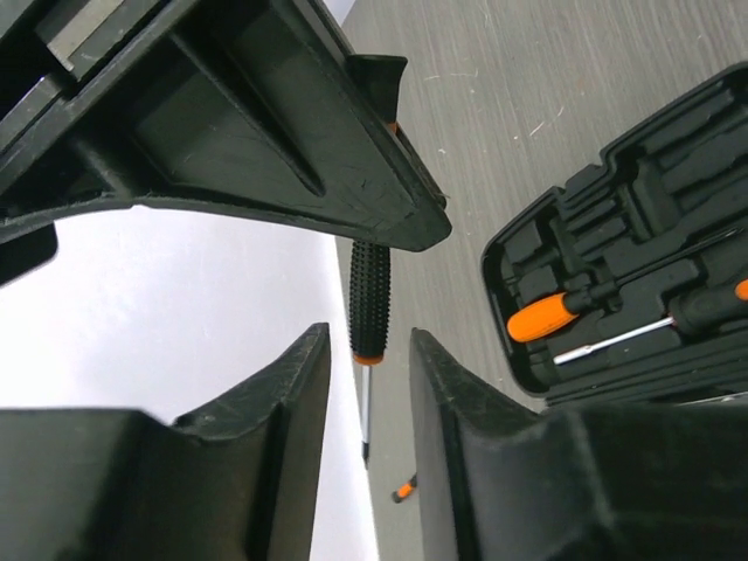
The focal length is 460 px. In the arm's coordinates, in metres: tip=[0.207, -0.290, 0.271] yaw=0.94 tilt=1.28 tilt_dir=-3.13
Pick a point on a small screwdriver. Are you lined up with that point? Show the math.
Small screwdriver: pixel (705, 309)
Where the gripper would land if lowered vertically: (368, 334)
Error right in the picture ≈ -0.011 m (measured in the arm's xy plane; from this camera angle, the point appears right of the landing spot)
Error up in the picture ≈ 0.003 m
Picture right, in the arm's axes = (cos(yaw), sin(yaw)) = (cos(0.94), sin(0.94)) = (0.590, 0.808)
Picture up, in the arm's axes = (-sin(yaw), cos(yaw)) = (-0.808, 0.590)
Move = error right · picture right + error up · picture up = -0.011 · (0.590, 0.808) + 0.003 · (-0.808, 0.590) = (-0.009, -0.007) m
Target = tip + move = (0.207, -0.290) + (-0.009, -0.007) = (0.198, -0.297) m
Length of the move = √((-0.009)² + (-0.007)²) = 0.011 m
Lined up (within 0.02 m)? 0.011 < 0.02, so yes
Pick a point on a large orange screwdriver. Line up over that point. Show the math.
Large orange screwdriver: pixel (539, 320)
Where the gripper would land if lowered vertically: (368, 334)
Error right in the picture ≈ -0.130 m (measured in the arm's xy plane; from this camera angle, the point appears right of the landing spot)
Error up in the picture ≈ -0.013 m (measured in the arm's xy plane; from this camera angle, the point appears above the landing spot)
Picture right, in the arm's axes = (cos(yaw), sin(yaw)) = (cos(0.94), sin(0.94)) = (0.590, 0.808)
Picture up, in the arm's axes = (-sin(yaw), cos(yaw)) = (-0.808, 0.590)
Move = error right · picture right + error up · picture up = -0.130 · (0.590, 0.808) + (-0.013) · (-0.808, 0.590) = (-0.066, -0.113) m
Target = tip + move = (0.207, -0.290) + (-0.066, -0.113) = (0.141, -0.403) m
Length of the move = √((-0.066)² + (-0.113)²) = 0.131 m
Already lined up (within 0.02 m)? 0.131 ≥ 0.02, so no
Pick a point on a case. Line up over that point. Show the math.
Case: pixel (666, 193)
Where the gripper would land if lowered vertically: (368, 334)
Error right in the picture ≈ -0.040 m (measured in the arm's xy plane; from this camera angle, the point appears right of the landing spot)
Error up in the picture ≈ 0.075 m
Picture right, in the arm's axes = (cos(yaw), sin(yaw)) = (cos(0.94), sin(0.94)) = (0.590, 0.808)
Picture up, in the arm's axes = (-sin(yaw), cos(yaw)) = (-0.808, 0.590)
Move = error right · picture right + error up · picture up = -0.040 · (0.590, 0.808) + 0.075 · (-0.808, 0.590) = (-0.084, 0.012) m
Target = tip + move = (0.207, -0.290) + (-0.084, 0.012) = (0.123, -0.278) m
Length of the move = √((-0.084)² + 0.012²) = 0.085 m
Already lined up (within 0.02 m)? 0.085 ≥ 0.02, so no
